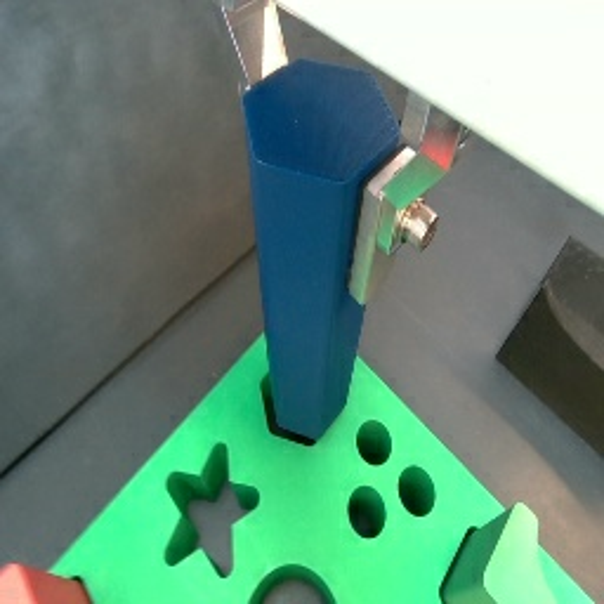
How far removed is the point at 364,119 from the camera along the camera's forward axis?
121 millimetres

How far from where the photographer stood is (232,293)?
341 millimetres

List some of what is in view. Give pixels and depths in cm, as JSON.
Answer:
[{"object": "board", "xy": [319, 484], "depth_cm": 21.8}]

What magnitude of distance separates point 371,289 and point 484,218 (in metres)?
0.309

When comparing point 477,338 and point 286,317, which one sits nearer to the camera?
point 286,317

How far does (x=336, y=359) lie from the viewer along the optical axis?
0.562ft

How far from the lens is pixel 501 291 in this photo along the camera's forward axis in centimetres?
34.1

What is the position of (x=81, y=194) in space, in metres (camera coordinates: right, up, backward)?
(-0.163, 0.063, -0.280)

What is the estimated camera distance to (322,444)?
22.8 centimetres

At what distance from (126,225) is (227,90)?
0.128m

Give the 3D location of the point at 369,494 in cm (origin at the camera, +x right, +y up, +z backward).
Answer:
(4.5, -8.7, -22.4)

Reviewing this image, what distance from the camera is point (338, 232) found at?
11.6 centimetres

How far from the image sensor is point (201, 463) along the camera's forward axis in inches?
8.80

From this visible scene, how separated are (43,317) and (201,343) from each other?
0.386 ft

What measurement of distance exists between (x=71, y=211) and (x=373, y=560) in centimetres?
27.5

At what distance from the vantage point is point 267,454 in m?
0.225

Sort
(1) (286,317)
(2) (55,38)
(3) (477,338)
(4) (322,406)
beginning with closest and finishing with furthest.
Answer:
(1) (286,317), (4) (322,406), (2) (55,38), (3) (477,338)

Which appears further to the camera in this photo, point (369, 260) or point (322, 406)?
point (322, 406)
